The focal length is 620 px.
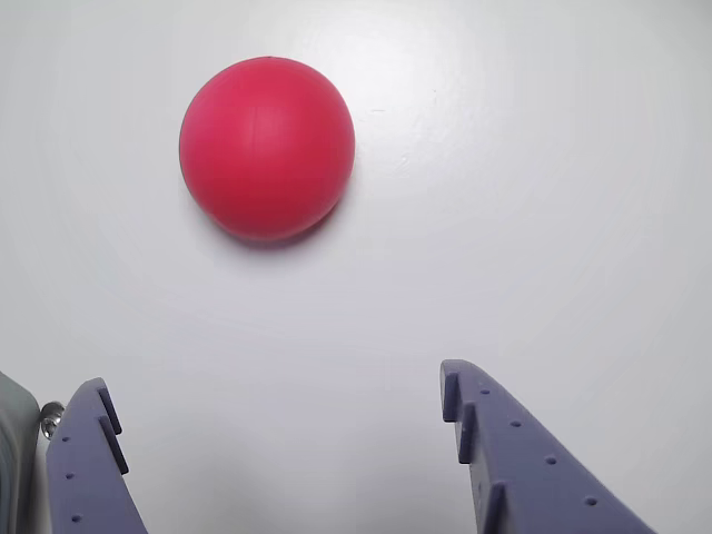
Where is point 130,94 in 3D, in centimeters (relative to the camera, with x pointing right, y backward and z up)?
(-12.4, -24.5, 7.8)

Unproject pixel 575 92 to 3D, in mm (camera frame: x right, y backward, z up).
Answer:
(77, -250, 75)

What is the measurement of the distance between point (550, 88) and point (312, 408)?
0.170 metres

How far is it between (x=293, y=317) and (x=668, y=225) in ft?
0.554

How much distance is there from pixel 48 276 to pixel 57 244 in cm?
1.6

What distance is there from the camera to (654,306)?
0.251 m

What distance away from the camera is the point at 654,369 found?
251 mm

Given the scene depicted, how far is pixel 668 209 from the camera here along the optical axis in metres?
0.251

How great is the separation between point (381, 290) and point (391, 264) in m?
0.011

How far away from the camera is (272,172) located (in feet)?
0.687

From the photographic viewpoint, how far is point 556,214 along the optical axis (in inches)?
9.83

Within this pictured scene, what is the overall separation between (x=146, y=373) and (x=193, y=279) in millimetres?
48

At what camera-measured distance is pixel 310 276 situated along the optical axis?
0.247m

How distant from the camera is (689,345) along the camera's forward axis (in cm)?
25.1

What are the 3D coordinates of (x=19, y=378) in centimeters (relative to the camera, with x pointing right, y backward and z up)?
(-19.2, -24.4, -5.8)

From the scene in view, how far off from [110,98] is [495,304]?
0.197m

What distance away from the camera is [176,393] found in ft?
0.804

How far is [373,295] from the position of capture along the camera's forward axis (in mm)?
248
